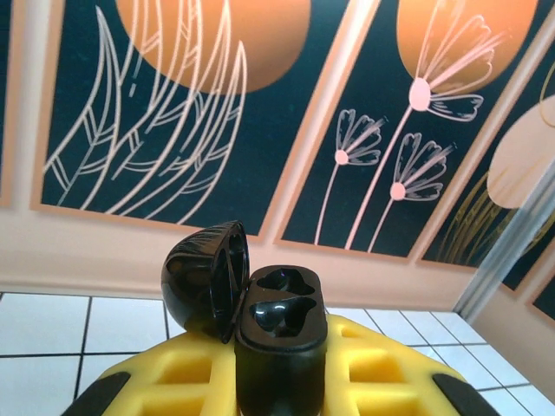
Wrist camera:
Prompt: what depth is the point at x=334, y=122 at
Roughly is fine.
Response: Approximately 52 cm.

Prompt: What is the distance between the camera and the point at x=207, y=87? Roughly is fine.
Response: 44 cm or so.

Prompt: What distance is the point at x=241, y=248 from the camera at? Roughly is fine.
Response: It's about 10 cm away.

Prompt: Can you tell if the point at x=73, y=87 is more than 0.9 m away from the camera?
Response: no

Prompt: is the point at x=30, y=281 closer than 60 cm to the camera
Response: yes

